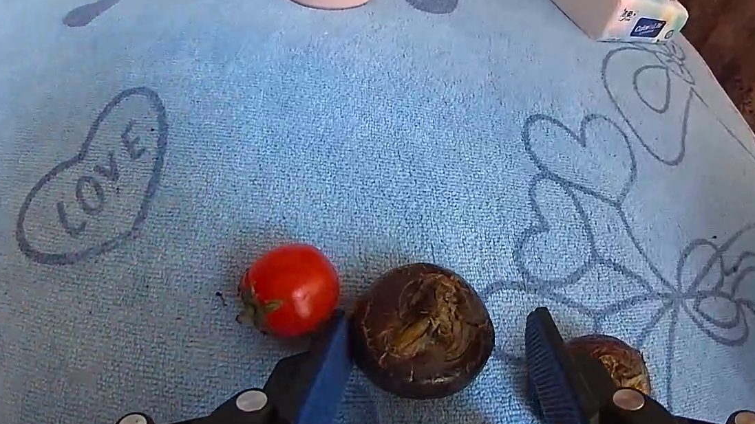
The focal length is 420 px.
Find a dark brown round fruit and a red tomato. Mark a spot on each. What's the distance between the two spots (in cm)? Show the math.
Dark brown round fruit: pixel (422, 328), depth: about 10.7 cm
Red tomato: pixel (292, 288), depth: about 10.4 cm
Difference across the image: about 3.5 cm
Depth difference = 10.7 - 10.4 = 0.3 cm
Distance = sqrt(difference across the image^2 + depth difference^2) = sqrt(3.5^2 + 0.3^2) = 3.5 cm
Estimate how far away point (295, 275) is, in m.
0.106
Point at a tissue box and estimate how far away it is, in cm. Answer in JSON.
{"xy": [614, 6], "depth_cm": 27.3}
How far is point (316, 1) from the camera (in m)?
0.211
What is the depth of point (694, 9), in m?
0.717
